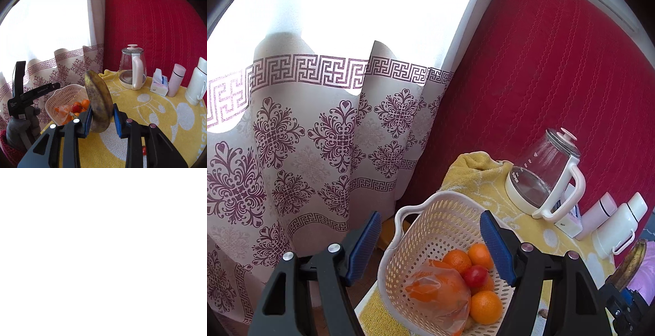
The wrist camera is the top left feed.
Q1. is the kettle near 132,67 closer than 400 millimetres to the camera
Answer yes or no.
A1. Yes.

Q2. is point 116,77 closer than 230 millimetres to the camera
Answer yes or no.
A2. No.

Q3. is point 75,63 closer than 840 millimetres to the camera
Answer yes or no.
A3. Yes.

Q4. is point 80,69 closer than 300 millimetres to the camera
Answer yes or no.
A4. No.

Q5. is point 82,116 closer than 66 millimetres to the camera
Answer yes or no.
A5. No.

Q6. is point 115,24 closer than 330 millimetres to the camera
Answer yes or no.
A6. No.

